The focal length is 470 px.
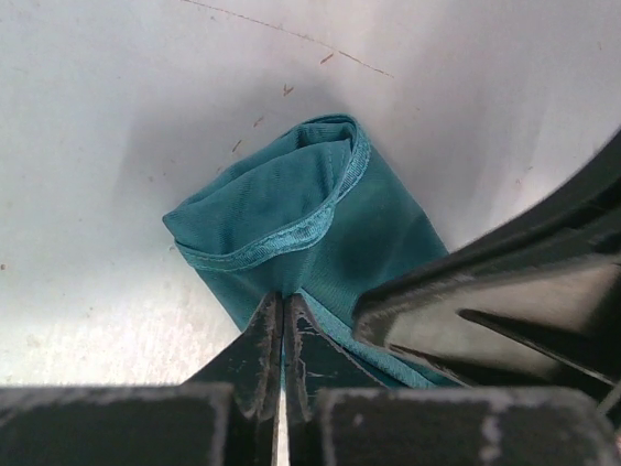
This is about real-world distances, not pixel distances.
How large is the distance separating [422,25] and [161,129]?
11.1 cm

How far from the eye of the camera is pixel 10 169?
128 millimetres

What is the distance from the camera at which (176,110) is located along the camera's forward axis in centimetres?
14.8

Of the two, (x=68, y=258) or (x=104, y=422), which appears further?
(x=68, y=258)

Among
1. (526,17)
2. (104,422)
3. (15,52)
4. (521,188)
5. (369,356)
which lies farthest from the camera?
(521,188)

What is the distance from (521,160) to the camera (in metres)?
0.237

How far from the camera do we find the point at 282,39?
160 mm

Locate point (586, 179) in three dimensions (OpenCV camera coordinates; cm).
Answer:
(9.0, -1.7, 15.7)

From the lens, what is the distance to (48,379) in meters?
0.145

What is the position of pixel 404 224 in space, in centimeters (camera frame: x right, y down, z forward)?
(3.8, -0.3, 19.2)

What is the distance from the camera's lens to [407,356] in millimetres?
161

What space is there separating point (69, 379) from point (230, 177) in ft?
0.277

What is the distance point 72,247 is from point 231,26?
0.085 metres

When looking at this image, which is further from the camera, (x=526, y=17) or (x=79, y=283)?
(x=526, y=17)

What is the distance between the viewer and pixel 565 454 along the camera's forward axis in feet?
0.103

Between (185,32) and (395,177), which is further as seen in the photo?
(395,177)

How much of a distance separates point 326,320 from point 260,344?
0.280 ft

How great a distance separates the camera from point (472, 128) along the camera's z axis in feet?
0.705

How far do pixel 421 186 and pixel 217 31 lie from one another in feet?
0.347

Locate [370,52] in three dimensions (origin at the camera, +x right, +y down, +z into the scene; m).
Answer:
(0.022, -0.067, 0.179)

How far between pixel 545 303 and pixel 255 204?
96 mm

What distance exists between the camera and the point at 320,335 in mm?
104

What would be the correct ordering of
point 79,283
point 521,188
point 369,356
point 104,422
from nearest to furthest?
point 104,422 → point 79,283 → point 369,356 → point 521,188
